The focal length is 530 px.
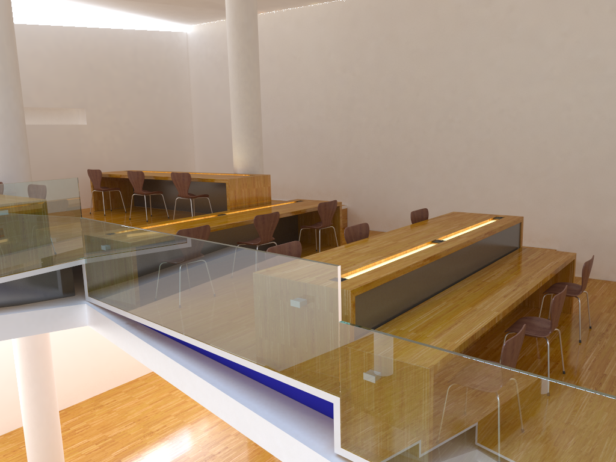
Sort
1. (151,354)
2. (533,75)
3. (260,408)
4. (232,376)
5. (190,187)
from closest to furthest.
(260,408)
(232,376)
(151,354)
(533,75)
(190,187)

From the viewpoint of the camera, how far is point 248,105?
7296 millimetres

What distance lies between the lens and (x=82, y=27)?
28.3ft

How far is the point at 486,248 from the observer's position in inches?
187

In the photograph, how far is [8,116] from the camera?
6112 millimetres

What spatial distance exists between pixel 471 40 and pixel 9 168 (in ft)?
19.4

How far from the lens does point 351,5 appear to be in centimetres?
795

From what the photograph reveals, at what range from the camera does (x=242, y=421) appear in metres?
3.64

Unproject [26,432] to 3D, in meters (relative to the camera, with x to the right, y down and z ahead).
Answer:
(-3.57, 2.56, 6.78)

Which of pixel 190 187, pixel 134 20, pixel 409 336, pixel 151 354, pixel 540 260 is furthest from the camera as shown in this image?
pixel 134 20

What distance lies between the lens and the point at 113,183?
28.7 feet

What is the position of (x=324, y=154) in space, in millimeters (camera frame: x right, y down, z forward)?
(269, -1247, 8673)

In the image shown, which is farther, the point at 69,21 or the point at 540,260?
the point at 69,21

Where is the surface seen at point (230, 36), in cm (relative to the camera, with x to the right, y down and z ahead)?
(-104, -261, 718)

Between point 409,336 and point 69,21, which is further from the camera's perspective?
point 69,21

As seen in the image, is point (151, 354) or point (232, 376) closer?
point (232, 376)

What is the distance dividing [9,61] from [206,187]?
115 inches

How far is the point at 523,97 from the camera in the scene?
6.64 meters

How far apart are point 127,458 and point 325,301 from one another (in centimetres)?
594

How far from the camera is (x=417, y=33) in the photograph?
24.2 ft

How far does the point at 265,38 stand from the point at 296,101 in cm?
126

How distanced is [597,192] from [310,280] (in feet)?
15.5

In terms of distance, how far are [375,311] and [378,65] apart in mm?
5416
